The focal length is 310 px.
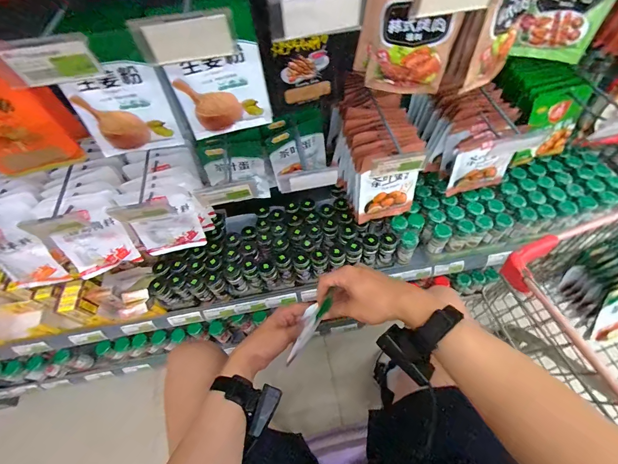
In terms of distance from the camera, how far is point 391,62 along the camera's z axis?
0.454m

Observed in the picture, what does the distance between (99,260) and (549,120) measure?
986 mm

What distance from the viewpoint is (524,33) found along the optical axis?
506 mm

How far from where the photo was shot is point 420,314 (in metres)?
0.366

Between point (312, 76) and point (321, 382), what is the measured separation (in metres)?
0.918

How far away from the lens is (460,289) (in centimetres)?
90.0

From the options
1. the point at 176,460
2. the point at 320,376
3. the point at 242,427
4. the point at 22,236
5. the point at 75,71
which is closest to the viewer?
the point at 75,71

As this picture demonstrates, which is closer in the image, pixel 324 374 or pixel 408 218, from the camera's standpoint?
pixel 408 218

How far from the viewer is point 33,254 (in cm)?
56.6

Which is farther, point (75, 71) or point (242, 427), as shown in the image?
point (242, 427)

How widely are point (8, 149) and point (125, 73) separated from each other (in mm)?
201

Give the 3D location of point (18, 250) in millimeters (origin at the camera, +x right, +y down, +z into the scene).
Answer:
(-527, 33, 552)

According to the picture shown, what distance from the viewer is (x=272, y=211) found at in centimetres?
81.7

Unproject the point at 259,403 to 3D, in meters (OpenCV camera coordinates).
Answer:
(-0.076, 0.258, 0.483)

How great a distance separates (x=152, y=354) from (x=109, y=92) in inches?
29.07

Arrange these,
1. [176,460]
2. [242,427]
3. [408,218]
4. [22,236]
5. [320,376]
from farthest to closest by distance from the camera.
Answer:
[320,376] > [408,218] > [22,236] > [242,427] > [176,460]

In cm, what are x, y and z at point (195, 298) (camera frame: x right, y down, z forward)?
(-27.8, 16.1, 76.3)

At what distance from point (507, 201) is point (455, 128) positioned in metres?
0.271

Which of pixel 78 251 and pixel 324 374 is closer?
pixel 78 251

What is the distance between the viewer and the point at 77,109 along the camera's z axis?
0.430 metres

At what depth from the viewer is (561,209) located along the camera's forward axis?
0.749 meters

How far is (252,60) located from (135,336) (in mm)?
749

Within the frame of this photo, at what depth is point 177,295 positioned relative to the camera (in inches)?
29.04
